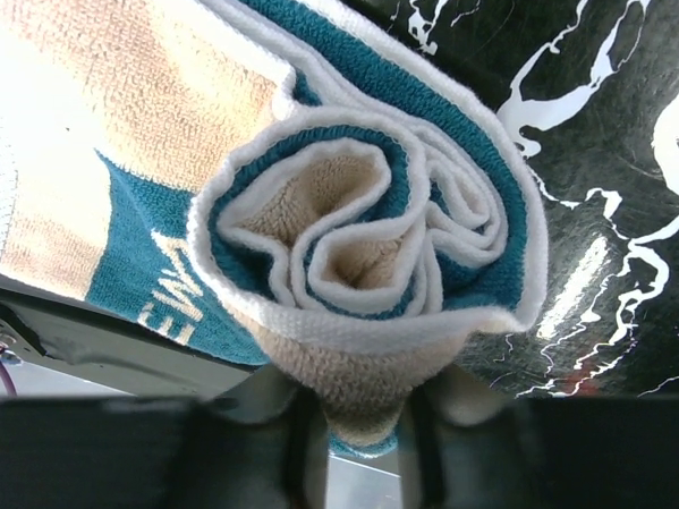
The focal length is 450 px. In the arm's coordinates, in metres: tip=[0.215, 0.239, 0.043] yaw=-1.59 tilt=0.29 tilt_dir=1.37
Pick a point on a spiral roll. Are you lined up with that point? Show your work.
Spiral roll: at (363, 227)
Where the gripper would land: (388, 244)
Gap right in the picture ≈ 0.008 m (measured in the arm's xy plane; from this camera angle, the point appears left of the landing spot)
Gap up in the picture ≈ 0.062 m
Picture right, in the arm's axes = (cos(yaw), sin(yaw)) = (cos(-1.59), sin(-1.59)) = (-0.019, -1.000)
Picture up, in the arm's axes = (-sin(yaw), cos(yaw)) = (1.000, -0.019)
Move = gap right × picture right + gap up × picture up = 0.008 × (-0.019, -1.000) + 0.062 × (1.000, -0.019) = (0.062, -0.009) m
Target = tip + move = (0.215, 0.239) + (0.062, -0.009) = (0.277, 0.230) m
Distance to move = √(0.062² + (-0.009)²) = 0.063 m
Lined up (within 0.02 m)? 0.063 ≥ 0.02, so no
